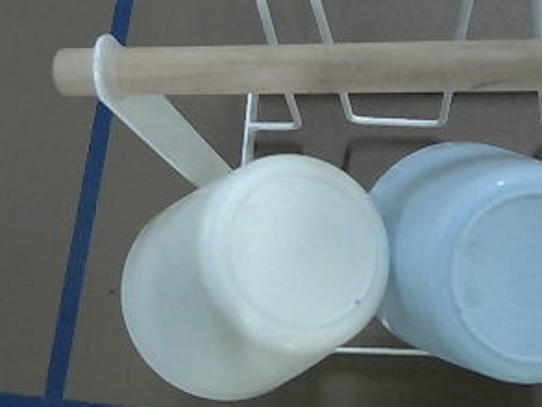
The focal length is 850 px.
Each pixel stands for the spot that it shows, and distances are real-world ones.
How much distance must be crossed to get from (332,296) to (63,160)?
0.796 feet

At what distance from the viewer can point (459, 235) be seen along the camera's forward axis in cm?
21.7

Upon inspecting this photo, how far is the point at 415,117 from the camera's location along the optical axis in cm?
39.7

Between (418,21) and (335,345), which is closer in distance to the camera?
(335,345)

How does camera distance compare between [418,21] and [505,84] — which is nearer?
[505,84]

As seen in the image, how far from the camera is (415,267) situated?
22.8cm

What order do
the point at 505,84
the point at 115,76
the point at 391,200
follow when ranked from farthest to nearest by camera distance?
the point at 391,200
the point at 115,76
the point at 505,84

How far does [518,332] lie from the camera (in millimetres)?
215

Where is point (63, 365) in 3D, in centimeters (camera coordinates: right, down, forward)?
(-9.8, 7.7, 41.2)

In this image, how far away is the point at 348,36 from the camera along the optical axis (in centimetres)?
41.7

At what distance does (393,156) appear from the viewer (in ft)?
1.30

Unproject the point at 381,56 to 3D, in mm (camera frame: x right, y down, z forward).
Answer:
(29, -39, 223)

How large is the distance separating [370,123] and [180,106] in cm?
9.8

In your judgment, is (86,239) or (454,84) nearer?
(454,84)

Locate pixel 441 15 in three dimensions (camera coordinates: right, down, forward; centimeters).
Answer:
(8.2, -9.1, 40.9)

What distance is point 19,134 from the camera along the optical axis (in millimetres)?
447

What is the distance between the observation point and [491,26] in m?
0.40

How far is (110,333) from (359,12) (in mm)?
197

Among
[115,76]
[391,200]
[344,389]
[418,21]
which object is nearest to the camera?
[115,76]

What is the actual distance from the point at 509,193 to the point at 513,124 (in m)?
0.18

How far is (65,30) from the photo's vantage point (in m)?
0.46

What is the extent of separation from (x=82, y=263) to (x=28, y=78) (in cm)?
10.6

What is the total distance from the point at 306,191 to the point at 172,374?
0.09m
